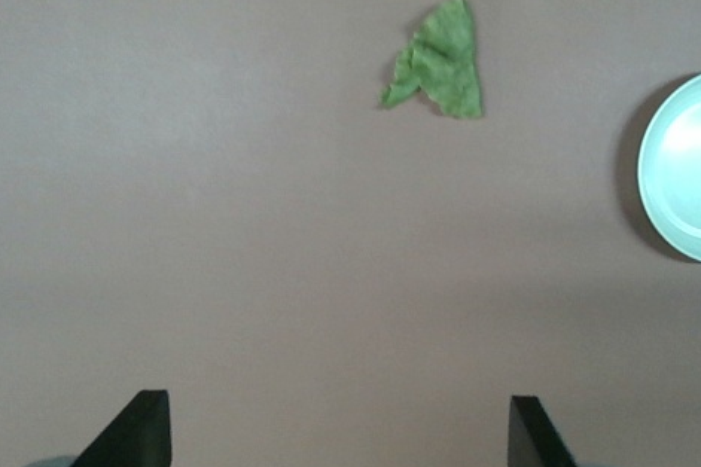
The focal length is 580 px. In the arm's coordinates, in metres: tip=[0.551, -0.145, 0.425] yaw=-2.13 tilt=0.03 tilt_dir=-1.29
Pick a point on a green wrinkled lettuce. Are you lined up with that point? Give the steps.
Green wrinkled lettuce: at (436, 64)
Where the gripper would land: (359, 239)
Error right in the image: about 0.079 m
Error up in the image: about 0.172 m
Image right, in the arm's axes = (cos(yaw), sin(yaw)) = (cos(-2.13), sin(-2.13)) = (-0.531, -0.848)
Image up, in the arm's axes = (-sin(yaw), cos(yaw)) = (0.848, -0.531)
Move = error right * image right + error up * image up = 0.079 * (-0.531, -0.848) + 0.172 * (0.848, -0.531) = (0.104, -0.158) m
Target = tip + move = (0.551, -0.145) + (0.104, -0.158) = (0.655, -0.303) m
Distance to move = sqrt(0.104^2 + (-0.158)^2) = 0.189 m
Lined up (within 0.02 m)? 0.189 >= 0.02, so no
